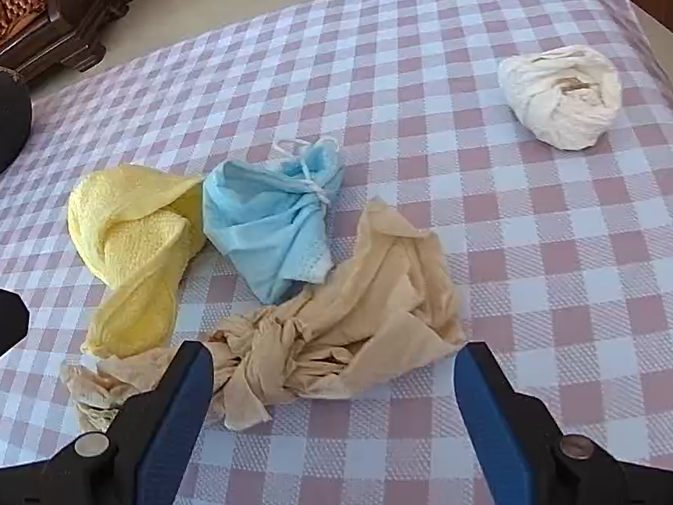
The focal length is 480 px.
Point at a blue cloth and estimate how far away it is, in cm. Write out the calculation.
Pixel: (263, 213)
Edges: (265, 166), (296, 286)
Span in pixels = √((296 − 265)² + (286 − 166)²) = 124 px
True span ≈ 5.0 cm
Distance from the camera = focal length × true span ÷ span in pixels = 480 × 5.0 ÷ 124 = 19.4 cm
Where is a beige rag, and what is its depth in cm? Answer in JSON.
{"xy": [380, 316], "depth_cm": 15.1}
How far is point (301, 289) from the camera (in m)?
0.179
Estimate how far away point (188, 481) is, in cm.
15.9
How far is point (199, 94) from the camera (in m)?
0.339
